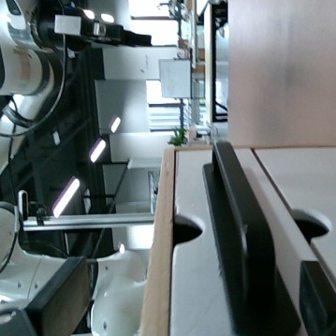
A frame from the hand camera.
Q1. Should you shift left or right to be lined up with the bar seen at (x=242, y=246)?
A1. Right

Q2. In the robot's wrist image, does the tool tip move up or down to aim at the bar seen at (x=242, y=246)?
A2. Up

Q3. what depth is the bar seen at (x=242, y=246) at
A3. 15.8 cm

